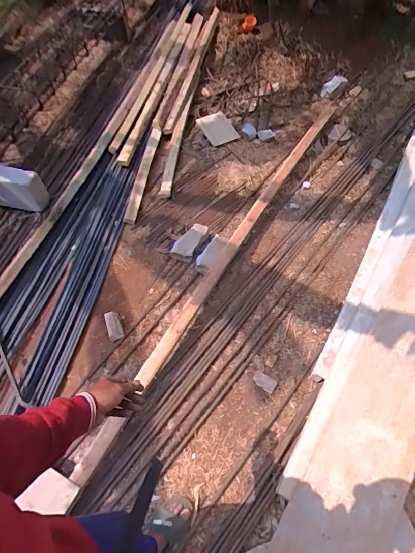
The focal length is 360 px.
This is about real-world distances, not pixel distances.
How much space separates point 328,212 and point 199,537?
155.3cm

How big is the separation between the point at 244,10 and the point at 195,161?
3.241 feet

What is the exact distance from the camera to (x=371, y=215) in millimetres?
1879

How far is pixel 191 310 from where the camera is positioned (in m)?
1.47

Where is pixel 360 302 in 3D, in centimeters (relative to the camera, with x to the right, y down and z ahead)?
(64.2, 11.0, 149.0)

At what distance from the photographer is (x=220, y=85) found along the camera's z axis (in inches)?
90.57

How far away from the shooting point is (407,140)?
82.64 inches

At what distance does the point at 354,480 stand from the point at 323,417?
255 millimetres

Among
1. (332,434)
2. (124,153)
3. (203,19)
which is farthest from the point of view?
(203,19)

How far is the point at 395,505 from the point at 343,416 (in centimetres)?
31.1

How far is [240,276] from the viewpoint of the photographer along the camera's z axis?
1714 mm

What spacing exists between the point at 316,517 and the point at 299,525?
0.188 ft

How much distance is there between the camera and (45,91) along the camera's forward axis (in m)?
1.73

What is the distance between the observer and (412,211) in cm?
172.8

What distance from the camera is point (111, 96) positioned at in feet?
7.00

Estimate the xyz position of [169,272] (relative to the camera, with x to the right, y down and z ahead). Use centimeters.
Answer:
(-18.5, -1.8, 171.8)

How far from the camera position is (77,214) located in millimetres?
1750

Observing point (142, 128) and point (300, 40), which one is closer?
point (142, 128)

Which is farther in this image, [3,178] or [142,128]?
[142,128]

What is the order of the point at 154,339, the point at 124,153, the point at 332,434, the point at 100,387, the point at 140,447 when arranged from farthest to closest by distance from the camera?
the point at 124,153
the point at 154,339
the point at 140,447
the point at 332,434
the point at 100,387

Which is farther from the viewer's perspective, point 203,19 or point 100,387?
point 203,19

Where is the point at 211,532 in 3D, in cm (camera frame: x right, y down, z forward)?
(1.4, 85.4, 118.7)

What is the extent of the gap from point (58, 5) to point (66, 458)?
2.03 metres
